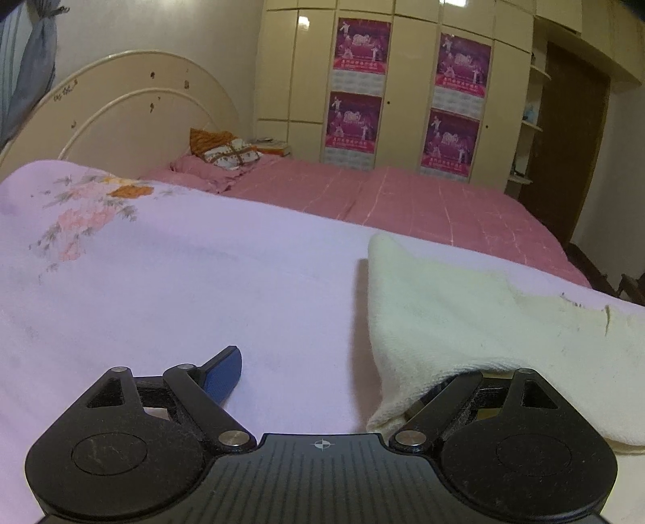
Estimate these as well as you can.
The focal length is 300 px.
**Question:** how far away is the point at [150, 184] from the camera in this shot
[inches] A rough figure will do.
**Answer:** About 13 in

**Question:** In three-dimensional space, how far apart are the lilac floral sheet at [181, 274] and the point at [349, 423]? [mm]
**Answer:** About 151 mm

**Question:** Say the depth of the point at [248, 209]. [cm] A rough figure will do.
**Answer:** About 29 cm

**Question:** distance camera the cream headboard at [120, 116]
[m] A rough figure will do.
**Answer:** About 0.86 m

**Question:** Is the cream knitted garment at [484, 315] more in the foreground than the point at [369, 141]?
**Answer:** Yep

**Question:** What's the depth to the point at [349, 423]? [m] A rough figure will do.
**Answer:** About 0.13 m

